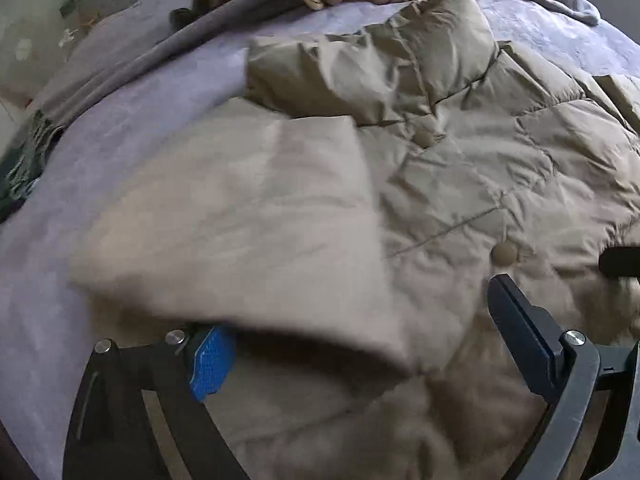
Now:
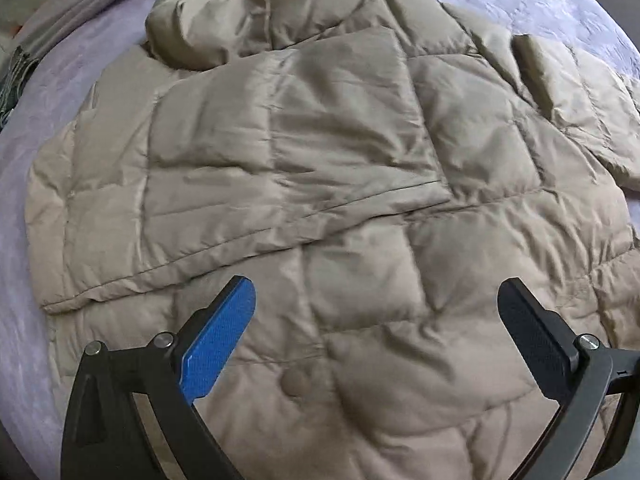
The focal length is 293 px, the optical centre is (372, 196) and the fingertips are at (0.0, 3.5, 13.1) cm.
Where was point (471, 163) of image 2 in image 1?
[630, 183]
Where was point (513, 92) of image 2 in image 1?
[621, 125]
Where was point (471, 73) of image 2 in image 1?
[594, 114]
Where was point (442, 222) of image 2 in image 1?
[635, 230]
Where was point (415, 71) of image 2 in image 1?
[562, 117]
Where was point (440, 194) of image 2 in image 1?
[625, 210]
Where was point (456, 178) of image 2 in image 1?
[627, 196]
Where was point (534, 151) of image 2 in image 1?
out of view
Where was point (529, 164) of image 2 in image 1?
out of view
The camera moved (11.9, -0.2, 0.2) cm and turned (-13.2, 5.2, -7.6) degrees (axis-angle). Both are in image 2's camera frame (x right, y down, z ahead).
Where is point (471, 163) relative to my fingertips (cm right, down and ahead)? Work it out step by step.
Match in image 1: (630, 183)
Lens distortion: too large to triangulate
Depth by eye ≈ 16.5 cm
Right of the camera ≈ 5.9 cm
Down from the camera ≈ -2.0 cm
From the fingertips = (right, down, depth) - fingertips = (5.9, -2.0, 16.5) - (0.0, 3.5, 13.1) = (5.9, -5.5, 3.4) cm
Would closing now pinch that exact spot? no
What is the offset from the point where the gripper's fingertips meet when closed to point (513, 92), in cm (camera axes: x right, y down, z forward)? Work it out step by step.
Match in image 1: (621, 125)
Lens distortion: too large to triangulate
Depth by eye ≈ 19.1 cm
Right of the camera ≈ 10.6 cm
Down from the camera ≈ -7.8 cm
From the fingertips = (right, down, depth) - fingertips = (10.6, -7.8, 19.1) - (0.0, 3.5, 13.1) = (10.6, -11.3, 6.0) cm
Would closing now pinch that exact spot? no
